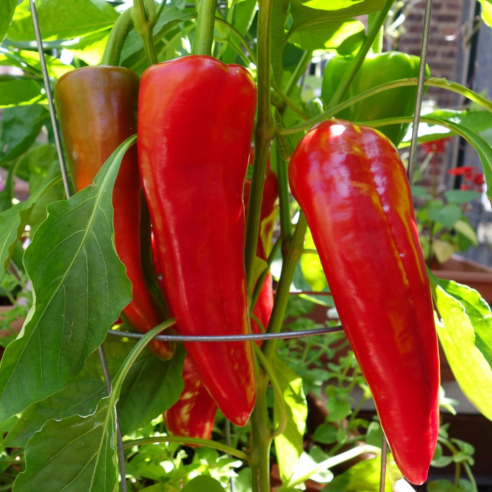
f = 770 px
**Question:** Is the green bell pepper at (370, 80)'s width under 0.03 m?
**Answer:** no

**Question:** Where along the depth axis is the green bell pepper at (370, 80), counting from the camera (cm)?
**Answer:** 48.1

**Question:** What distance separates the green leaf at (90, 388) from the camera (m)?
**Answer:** 0.406

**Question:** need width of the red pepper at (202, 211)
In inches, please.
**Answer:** 1.7

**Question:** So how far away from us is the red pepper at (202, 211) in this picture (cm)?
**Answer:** 35.5

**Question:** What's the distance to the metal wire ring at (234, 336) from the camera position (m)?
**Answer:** 0.353

